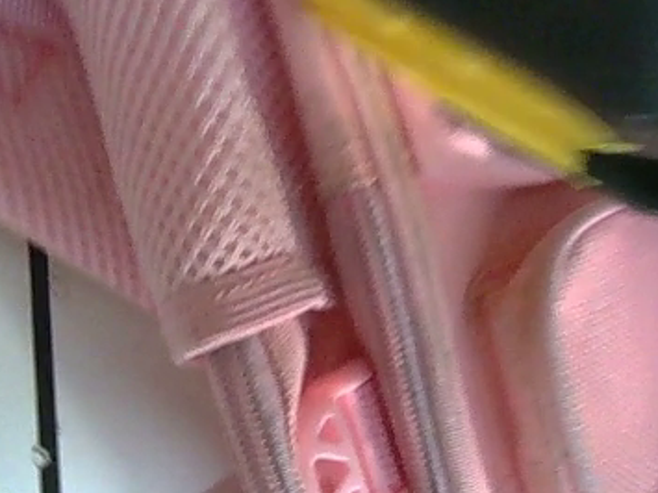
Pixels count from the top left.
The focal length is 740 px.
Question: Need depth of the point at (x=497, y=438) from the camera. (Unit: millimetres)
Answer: 155 millimetres.

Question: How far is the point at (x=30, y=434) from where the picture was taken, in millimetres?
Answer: 152 millimetres.

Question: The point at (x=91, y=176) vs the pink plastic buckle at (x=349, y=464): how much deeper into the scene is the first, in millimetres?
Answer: 22 millimetres.

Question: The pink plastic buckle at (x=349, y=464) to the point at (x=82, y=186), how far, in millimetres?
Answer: 80 millimetres.

